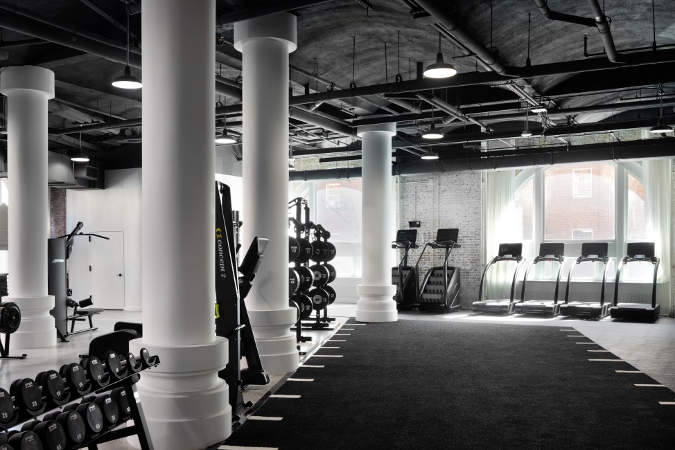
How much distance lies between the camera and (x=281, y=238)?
635 centimetres

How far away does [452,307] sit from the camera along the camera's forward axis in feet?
42.3

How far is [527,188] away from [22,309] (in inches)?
409

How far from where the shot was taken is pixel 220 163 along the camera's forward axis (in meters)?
13.8

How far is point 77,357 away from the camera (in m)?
7.10

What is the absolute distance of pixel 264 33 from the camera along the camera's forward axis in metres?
6.17

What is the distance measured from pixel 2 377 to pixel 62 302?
274cm

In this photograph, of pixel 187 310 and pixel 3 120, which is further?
pixel 3 120

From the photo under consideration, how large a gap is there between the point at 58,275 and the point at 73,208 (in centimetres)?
560

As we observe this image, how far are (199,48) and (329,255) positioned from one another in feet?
19.5

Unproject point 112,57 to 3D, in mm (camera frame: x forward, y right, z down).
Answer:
(6429, -2429, -1808)

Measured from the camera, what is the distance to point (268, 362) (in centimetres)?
619

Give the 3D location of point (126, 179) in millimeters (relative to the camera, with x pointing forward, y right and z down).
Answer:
(13251, -4697, -1010)

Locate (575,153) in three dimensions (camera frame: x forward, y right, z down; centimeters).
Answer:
(1165, 464, -140)

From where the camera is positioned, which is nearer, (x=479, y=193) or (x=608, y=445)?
(x=608, y=445)

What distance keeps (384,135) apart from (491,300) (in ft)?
14.7

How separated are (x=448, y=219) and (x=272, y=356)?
854cm

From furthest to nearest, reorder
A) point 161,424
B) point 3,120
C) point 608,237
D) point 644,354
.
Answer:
point 608,237, point 3,120, point 644,354, point 161,424

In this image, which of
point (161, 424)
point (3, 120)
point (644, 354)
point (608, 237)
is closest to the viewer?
point (161, 424)

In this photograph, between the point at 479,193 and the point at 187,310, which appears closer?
the point at 187,310

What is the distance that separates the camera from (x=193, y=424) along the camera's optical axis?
12.5 feet

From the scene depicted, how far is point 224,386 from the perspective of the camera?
13.4 ft

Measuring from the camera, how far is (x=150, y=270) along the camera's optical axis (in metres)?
3.92
